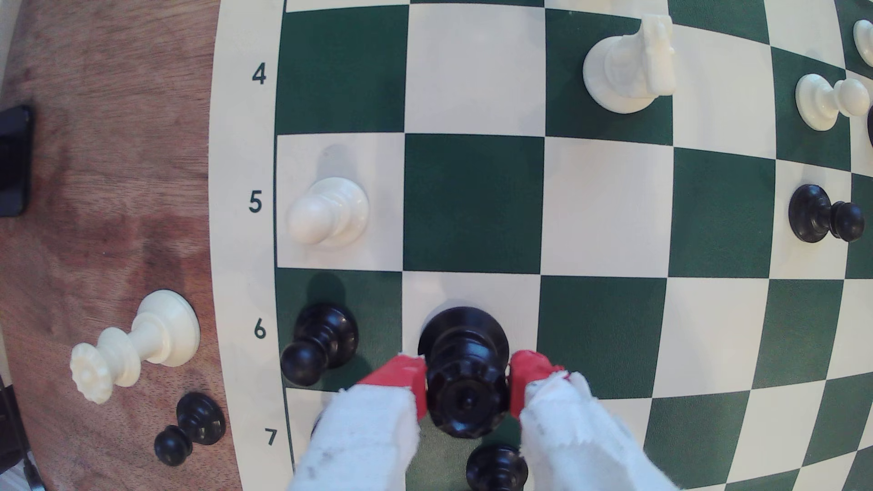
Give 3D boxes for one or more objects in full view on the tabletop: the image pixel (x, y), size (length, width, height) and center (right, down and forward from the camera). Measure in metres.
black plastic object: [812, 214]; [0.017, 0.013, 0.028]; [0.112, -0.010, 0.126] m
black plastic object: [326, 336]; [0.018, 0.014, 0.029]; [-0.030, 0.024, 0.140] m

